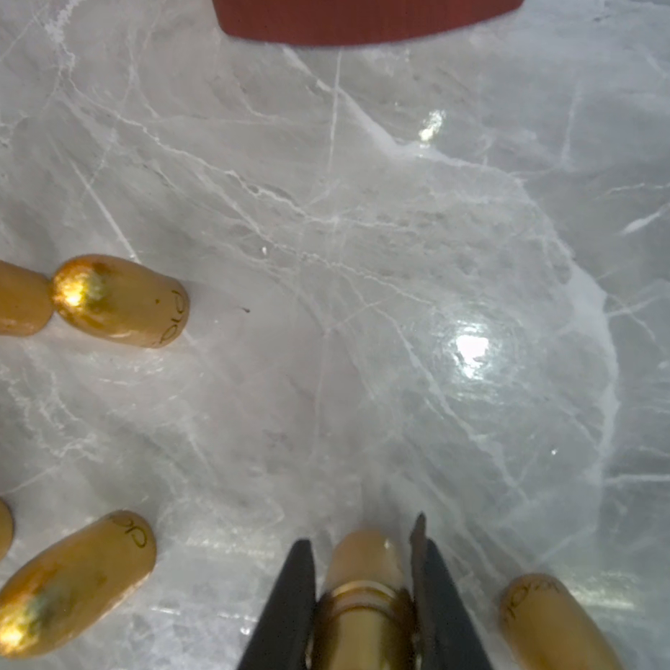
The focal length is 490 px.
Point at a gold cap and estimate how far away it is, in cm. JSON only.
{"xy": [88, 570], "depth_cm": 10.5}
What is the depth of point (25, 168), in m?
0.15
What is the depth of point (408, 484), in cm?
12.8
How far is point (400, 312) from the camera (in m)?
0.14
